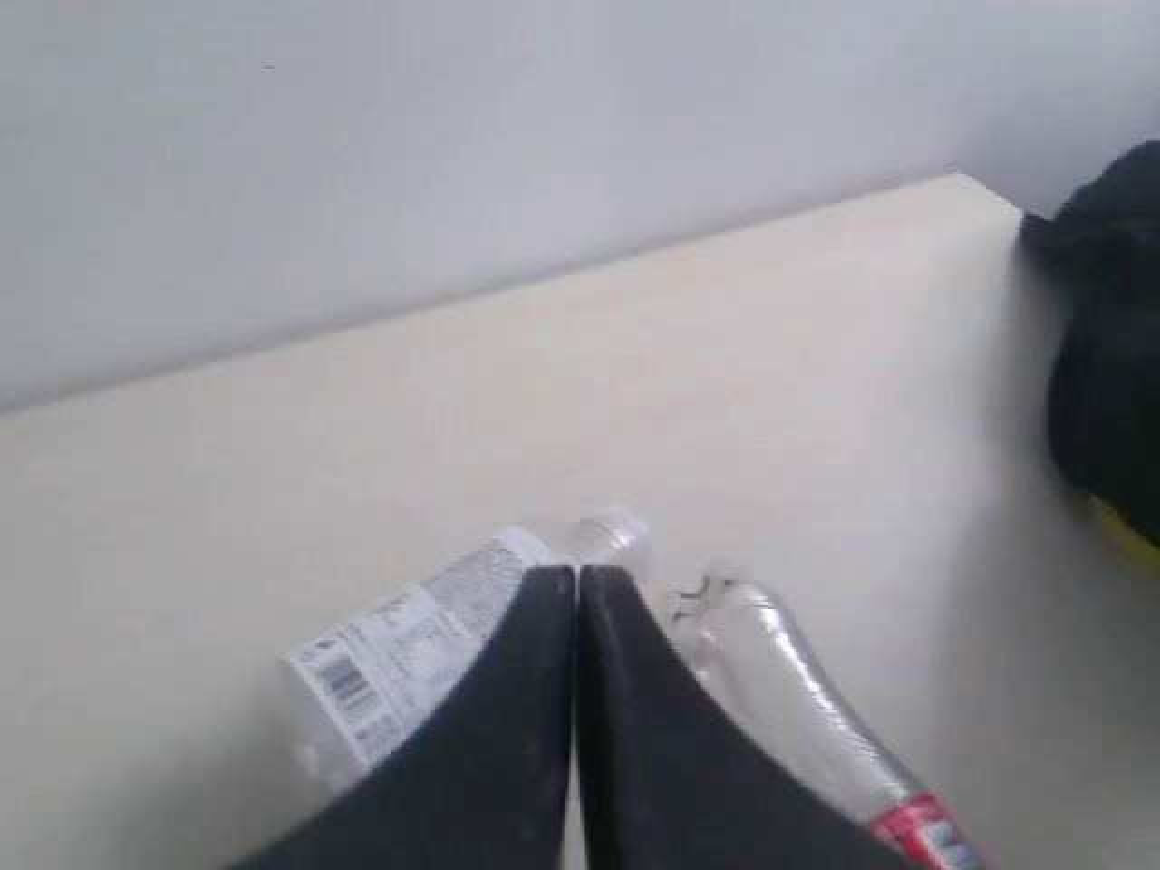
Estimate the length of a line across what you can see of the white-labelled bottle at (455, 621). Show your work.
Physical span ≈ 17.2 cm
Endpoints: (288, 742), (616, 506)
Apparent span = √((616 - 288)² + (742 - 506)²) = 404 px
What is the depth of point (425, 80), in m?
0.466
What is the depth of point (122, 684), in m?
0.369
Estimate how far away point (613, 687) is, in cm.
8.6
